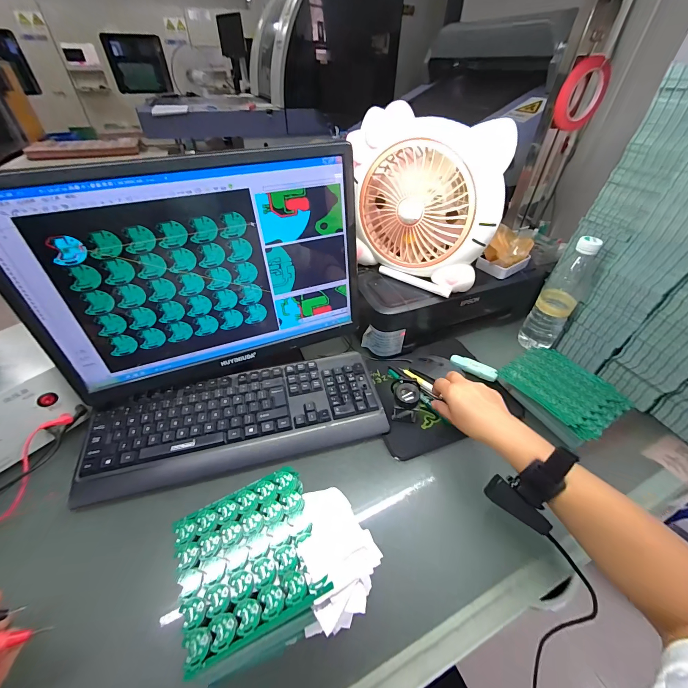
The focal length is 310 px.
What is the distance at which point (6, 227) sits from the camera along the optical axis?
328mm

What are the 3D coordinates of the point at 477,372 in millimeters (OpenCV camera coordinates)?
(245, 52, 565)

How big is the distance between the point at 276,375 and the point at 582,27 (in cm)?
84.2

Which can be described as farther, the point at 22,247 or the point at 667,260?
the point at 667,260

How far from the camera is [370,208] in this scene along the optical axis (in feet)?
1.943

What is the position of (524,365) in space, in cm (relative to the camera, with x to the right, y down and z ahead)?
(31.8, 3.8, 54.3)

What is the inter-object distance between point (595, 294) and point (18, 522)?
94.3cm

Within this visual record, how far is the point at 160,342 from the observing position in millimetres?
453

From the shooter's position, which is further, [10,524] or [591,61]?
[591,61]

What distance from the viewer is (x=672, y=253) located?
1.441 ft

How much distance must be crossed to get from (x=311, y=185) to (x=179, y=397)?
378 mm

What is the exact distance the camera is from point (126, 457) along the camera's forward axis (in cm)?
42.7

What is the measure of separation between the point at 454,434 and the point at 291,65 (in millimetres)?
2774

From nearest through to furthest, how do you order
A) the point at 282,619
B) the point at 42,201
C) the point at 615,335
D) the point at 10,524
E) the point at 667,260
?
the point at 282,619 < the point at 42,201 < the point at 10,524 < the point at 667,260 < the point at 615,335

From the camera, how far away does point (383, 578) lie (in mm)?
377

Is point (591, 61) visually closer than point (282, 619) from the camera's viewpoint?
No

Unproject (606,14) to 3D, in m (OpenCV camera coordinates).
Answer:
(0.474, -0.595, 0.557)

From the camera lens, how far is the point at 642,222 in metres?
0.466

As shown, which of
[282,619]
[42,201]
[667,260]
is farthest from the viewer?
[667,260]

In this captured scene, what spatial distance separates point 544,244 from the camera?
73.1cm

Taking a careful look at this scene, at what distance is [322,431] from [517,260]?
498 millimetres

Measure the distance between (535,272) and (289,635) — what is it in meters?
0.709

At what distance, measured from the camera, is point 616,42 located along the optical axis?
48.90 inches
